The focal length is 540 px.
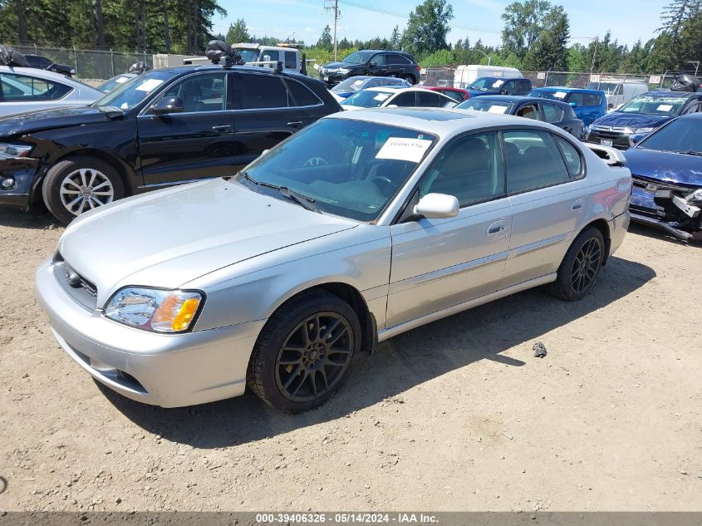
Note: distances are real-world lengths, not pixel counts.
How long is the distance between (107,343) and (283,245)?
98 centimetres

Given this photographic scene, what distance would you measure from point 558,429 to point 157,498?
2194 millimetres

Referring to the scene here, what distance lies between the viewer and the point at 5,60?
867cm

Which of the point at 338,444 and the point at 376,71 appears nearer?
the point at 338,444

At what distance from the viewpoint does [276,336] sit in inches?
109

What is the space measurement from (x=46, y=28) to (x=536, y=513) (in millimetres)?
56096

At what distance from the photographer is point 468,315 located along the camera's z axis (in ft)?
14.7

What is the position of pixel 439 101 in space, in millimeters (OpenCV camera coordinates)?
(2302, -4173, 13938)

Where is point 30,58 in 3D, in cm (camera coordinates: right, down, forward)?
(-1405, -895, 2358)

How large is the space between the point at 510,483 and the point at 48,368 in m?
2.79

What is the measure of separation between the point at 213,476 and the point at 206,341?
65cm

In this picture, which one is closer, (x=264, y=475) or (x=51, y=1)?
(x=264, y=475)

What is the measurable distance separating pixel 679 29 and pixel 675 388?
8526 centimetres

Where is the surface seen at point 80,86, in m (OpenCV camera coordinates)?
(-4.30, -2.80, 8.55)

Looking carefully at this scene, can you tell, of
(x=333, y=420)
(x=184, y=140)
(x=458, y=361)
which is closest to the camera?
(x=333, y=420)

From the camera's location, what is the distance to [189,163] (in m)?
6.27

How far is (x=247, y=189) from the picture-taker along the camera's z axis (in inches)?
147

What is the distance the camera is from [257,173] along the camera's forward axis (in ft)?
13.0

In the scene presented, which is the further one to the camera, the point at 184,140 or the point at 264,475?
the point at 184,140

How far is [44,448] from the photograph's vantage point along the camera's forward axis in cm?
271

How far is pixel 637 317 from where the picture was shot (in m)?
4.70

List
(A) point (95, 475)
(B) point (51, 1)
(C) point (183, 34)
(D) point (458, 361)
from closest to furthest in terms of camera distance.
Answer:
(A) point (95, 475) → (D) point (458, 361) → (B) point (51, 1) → (C) point (183, 34)

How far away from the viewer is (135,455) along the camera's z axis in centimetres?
270
